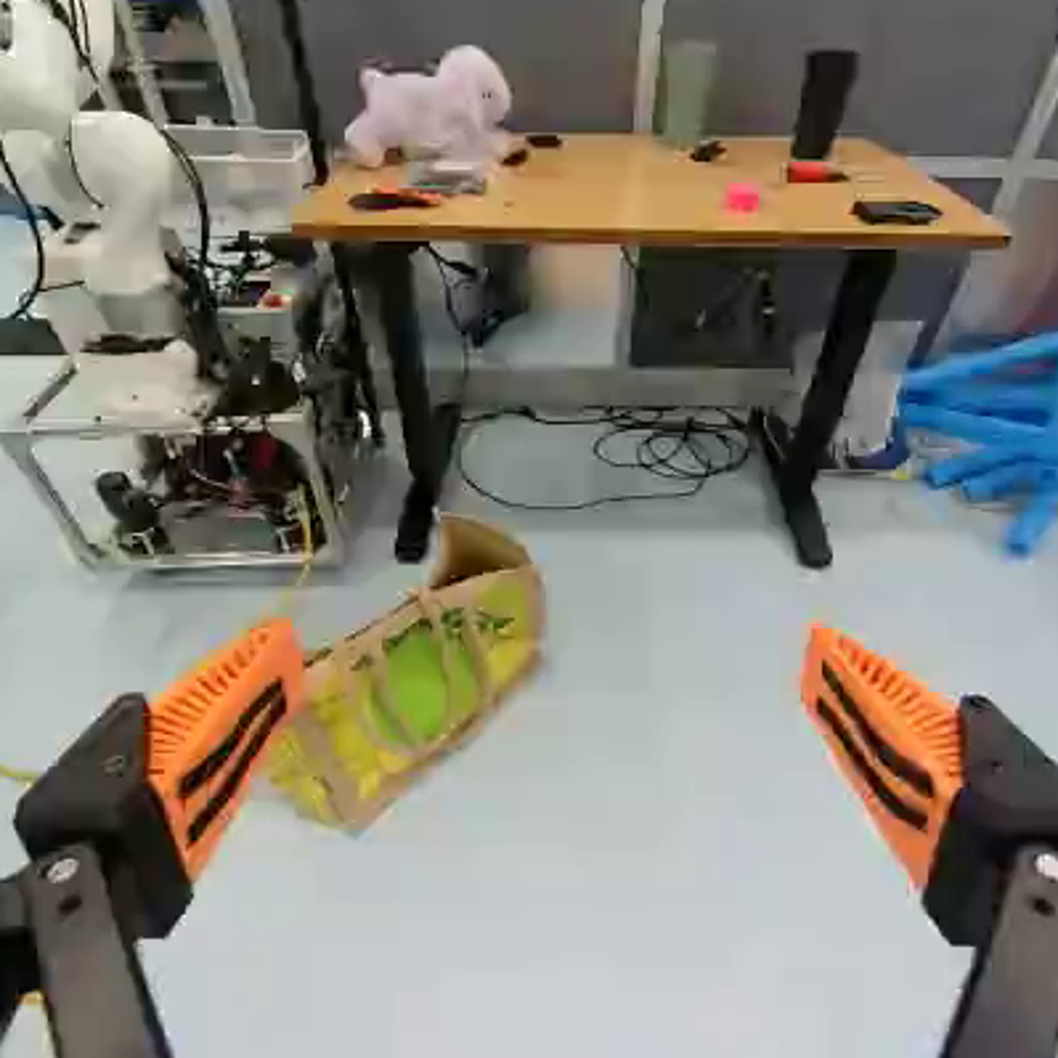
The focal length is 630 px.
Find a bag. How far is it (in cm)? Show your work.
Location: (404, 690)
Edges: (293, 799), (526, 552)
Span in pixels = √((526 − 293)² + (799 − 552)²) = 340 px
True span ≈ 49.9 cm
Distance = focal length × true span / span in pixels = 630 × 49.9 / 340 = 92.5 cm
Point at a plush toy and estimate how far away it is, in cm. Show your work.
Location: (438, 115)
Edges: (367, 104), (508, 108)
Span in pixels = √((508 − 367)² + (108 − 104)²) = 141 px
True span ≈ 25.4 cm
Distance = focal length × true span / span in pixels = 630 × 25.4 / 141 = 113.5 cm
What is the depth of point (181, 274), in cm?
97.5
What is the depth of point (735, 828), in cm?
96.1
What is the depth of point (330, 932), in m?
0.849
